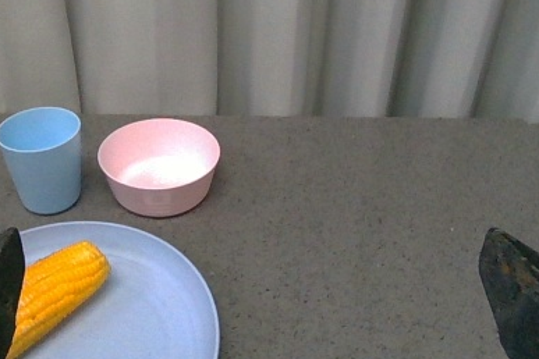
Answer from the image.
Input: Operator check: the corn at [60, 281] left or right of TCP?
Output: Left.
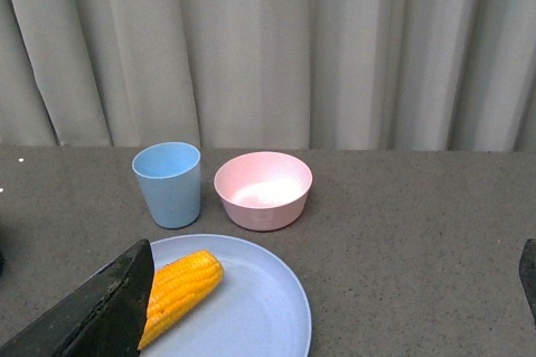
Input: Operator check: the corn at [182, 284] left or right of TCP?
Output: Left.
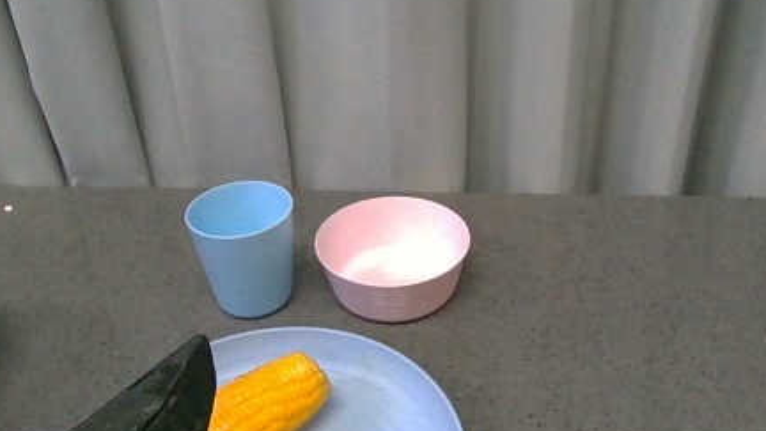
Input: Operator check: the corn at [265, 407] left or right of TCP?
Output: Left.
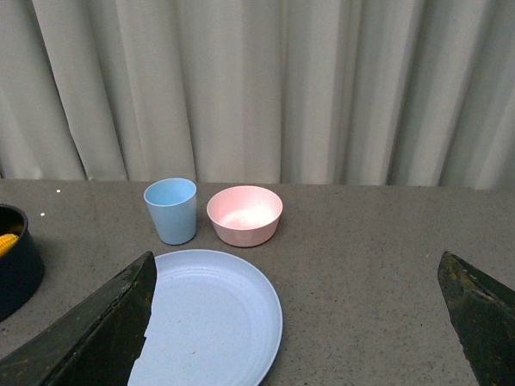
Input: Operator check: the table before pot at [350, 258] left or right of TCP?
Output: Right.
